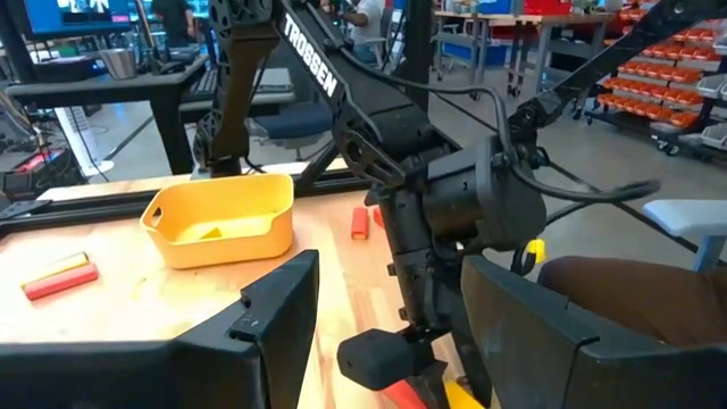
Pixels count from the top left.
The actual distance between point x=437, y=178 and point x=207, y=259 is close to 0.38 m.
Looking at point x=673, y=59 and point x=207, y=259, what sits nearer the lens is point x=207, y=259.
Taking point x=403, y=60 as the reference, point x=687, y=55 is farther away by 2.09 m.
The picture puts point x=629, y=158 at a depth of 2.88 m.
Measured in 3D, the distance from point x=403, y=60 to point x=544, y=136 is 3.18 m.
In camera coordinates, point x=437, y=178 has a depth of 0.27 m.
